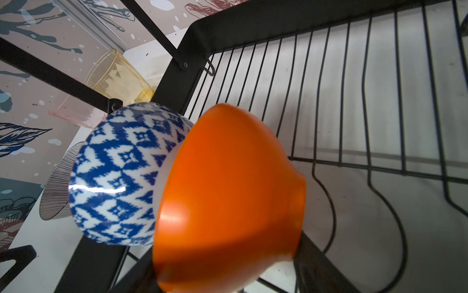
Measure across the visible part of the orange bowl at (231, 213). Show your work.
True size ≈ 6.6 cm
Edges: (163, 193), (303, 213)
Size in pixels = √((303 − 163)² + (213 − 193)²) = 141 px
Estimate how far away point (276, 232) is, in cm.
7.2
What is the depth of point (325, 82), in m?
0.157
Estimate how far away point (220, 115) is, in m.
0.083
